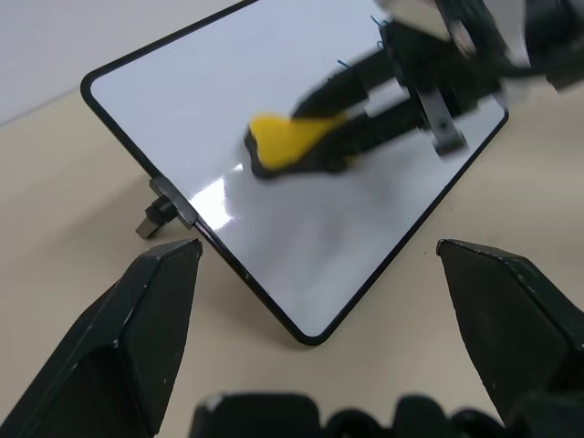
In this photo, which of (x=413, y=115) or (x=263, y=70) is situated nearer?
(x=413, y=115)

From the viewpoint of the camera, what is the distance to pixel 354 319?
0.705 feet

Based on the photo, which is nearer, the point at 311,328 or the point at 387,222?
the point at 311,328

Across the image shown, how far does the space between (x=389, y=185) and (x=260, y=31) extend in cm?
13.7

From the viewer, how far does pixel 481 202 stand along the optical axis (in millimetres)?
267

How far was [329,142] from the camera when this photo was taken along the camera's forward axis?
0.211 metres

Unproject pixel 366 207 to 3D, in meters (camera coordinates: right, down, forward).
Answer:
(0.049, -0.008, 0.237)

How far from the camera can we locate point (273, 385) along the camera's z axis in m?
0.195

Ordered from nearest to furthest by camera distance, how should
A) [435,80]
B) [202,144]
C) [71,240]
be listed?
[435,80] → [202,144] → [71,240]

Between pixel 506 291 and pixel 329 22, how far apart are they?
0.255 metres

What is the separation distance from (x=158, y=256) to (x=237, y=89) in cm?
16.9

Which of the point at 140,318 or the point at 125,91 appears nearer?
the point at 140,318

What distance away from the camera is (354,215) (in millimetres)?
232

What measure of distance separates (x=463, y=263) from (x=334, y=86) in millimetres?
138

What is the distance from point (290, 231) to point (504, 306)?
14.5 cm

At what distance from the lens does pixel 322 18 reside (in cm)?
26.7

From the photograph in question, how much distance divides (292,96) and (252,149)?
5.2 centimetres

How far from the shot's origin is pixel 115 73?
195mm

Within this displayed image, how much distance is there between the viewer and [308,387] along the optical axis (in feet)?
0.628

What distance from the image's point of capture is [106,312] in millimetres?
63

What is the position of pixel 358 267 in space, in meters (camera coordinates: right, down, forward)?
(0.041, 0.029, 0.222)

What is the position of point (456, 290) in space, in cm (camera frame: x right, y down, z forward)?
(4.4, 1.9, 9.6)

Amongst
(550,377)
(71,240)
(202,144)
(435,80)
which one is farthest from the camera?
(71,240)
